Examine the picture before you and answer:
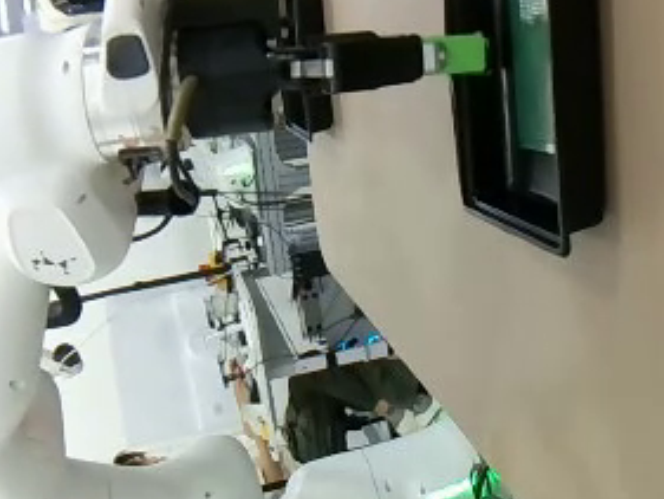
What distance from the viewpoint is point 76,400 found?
2.82m

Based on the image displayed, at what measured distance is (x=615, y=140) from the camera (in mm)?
396

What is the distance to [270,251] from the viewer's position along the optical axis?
279.2 centimetres

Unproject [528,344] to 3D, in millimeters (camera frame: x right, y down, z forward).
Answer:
(127, 61, 541)

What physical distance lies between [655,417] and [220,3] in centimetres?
32.3

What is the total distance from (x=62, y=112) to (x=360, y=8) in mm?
388

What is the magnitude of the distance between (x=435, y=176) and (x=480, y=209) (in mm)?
160

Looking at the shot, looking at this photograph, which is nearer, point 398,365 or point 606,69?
point 606,69

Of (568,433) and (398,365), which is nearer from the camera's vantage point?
(568,433)

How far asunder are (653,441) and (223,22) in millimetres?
323

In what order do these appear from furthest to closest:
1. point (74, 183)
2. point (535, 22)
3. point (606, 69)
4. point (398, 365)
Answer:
point (398, 365) > point (74, 183) > point (535, 22) > point (606, 69)

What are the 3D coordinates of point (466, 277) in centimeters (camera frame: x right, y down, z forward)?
(10.0, 2.1, 63.3)

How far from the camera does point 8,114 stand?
0.47 metres

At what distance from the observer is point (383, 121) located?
77.6 centimetres

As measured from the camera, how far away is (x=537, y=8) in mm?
449

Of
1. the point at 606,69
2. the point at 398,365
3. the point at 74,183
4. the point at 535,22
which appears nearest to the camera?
the point at 606,69

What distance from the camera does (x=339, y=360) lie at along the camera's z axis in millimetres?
2860

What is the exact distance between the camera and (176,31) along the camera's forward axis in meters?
0.47

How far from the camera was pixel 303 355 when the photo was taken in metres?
2.94

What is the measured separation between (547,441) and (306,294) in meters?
2.57

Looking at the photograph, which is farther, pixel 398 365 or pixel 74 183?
pixel 398 365

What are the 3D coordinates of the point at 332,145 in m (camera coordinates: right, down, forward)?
(-0.002, -0.120, 0.982)

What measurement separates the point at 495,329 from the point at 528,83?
19.2 centimetres
